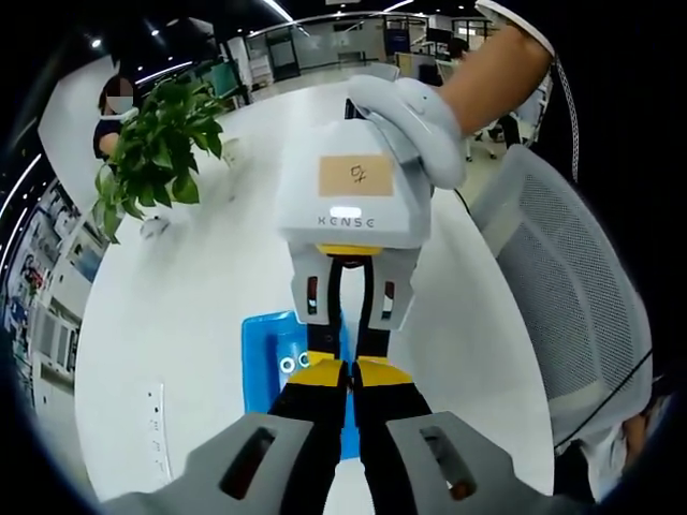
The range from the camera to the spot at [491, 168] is 1.587 m.
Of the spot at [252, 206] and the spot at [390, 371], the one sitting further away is the spot at [252, 206].
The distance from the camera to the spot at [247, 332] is 0.239 m.
